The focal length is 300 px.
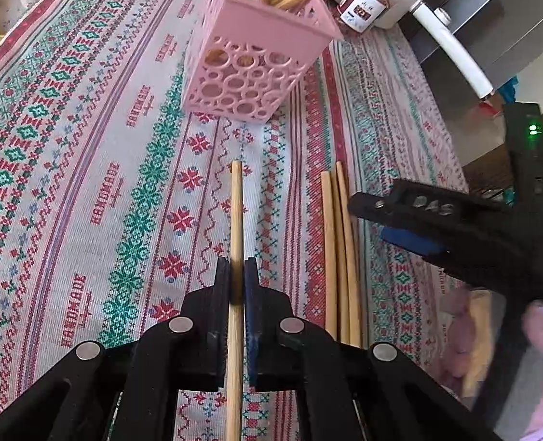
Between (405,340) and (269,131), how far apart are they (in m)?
0.21

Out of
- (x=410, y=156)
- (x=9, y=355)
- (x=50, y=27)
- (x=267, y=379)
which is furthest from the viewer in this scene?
(x=410, y=156)

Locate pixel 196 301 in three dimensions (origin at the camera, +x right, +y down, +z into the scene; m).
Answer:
(-0.023, 0.025, 0.088)

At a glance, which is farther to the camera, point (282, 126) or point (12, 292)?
point (282, 126)

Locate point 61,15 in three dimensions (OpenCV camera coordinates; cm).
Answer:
(-18.0, -17.8, 16.4)

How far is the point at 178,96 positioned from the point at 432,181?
305mm

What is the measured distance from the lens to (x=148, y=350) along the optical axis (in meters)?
0.06

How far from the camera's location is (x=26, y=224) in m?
0.12

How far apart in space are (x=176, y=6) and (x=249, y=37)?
161 mm

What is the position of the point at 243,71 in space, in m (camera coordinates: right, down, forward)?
(-0.016, -0.093, 0.168)

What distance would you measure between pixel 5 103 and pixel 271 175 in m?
0.20

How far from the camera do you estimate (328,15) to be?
152 millimetres

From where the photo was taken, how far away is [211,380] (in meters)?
0.06

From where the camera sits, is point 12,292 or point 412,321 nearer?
point 12,292

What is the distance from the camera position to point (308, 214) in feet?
0.71

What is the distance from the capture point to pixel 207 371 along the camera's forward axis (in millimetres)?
64

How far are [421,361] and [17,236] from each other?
1.016 ft

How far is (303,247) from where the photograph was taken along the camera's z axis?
0.20 metres

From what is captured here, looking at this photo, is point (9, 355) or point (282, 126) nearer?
point (9, 355)

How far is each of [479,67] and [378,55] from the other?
206 mm

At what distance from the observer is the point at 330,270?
20.2 centimetres

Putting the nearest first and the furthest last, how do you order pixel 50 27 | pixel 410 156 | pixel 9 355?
pixel 9 355
pixel 50 27
pixel 410 156

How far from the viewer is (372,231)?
0.24m
